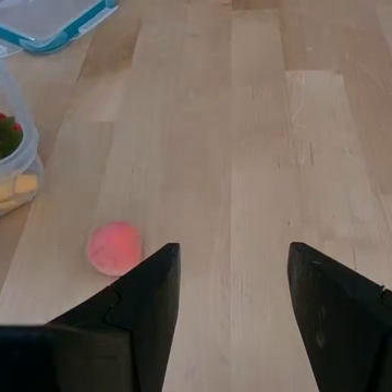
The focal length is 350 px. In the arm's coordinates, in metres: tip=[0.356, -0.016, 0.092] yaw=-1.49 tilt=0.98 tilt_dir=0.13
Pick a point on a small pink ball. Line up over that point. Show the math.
Small pink ball: pixel (115, 249)
Spot straight below the gripper: (237, 343)
Gap right in the picture ≈ -0.068 m
Gap up in the picture ≈ 0.048 m
Picture right, in the arm's axes = (cos(yaw), sin(yaw)) = (cos(-1.49), sin(-1.49)) = (0.081, -0.997)
Picture up, in the arm's axes = (-sin(yaw), cos(yaw)) = (0.997, 0.081)
Move = gap right · picture right + gap up · picture up = -0.068 · (0.081, -0.997) + 0.048 · (0.997, 0.081) = (0.042, 0.072) m
New position = tip + move = (0.356, -0.016) + (0.042, 0.072) = (0.398, 0.056) m
Length of the move = √(0.042² + 0.072²) = 0.083 m
Lined up already (within 0.02 m)? 0.083 ≥ 0.02, so no
